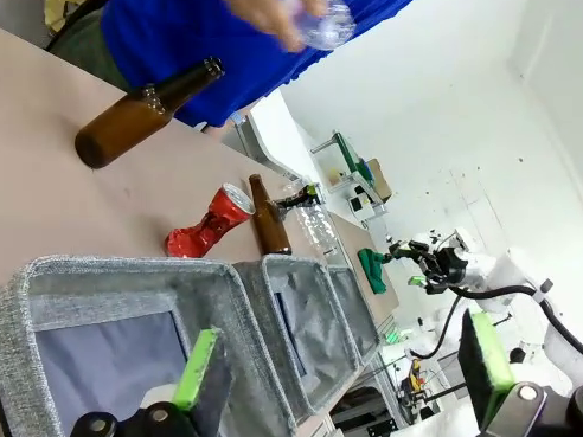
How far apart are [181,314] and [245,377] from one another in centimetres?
10.3

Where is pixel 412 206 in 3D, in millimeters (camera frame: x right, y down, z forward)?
(1009, -97, 3472)

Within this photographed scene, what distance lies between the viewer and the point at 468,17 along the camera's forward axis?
268.3cm

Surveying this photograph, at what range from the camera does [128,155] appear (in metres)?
0.550

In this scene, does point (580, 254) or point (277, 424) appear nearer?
point (277, 424)

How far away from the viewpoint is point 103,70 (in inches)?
26.97

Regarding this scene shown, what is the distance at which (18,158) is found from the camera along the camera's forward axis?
0.357 m

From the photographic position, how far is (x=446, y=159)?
11.205 feet

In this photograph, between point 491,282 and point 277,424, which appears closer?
point 277,424

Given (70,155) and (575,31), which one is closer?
(70,155)

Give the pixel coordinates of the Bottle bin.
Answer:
(102,274)

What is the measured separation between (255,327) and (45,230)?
0.803 feet

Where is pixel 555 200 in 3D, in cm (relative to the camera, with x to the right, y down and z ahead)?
(214.5, -14.0, 303.8)

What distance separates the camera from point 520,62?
3186 millimetres

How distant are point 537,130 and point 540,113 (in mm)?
172

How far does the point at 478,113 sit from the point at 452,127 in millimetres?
270

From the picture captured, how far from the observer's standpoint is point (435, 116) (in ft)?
11.416

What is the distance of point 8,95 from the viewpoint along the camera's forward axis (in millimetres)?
370
